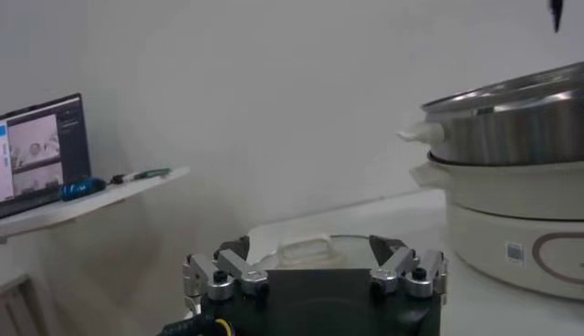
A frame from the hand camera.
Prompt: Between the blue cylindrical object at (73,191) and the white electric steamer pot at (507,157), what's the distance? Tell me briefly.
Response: Around 0.658 m.

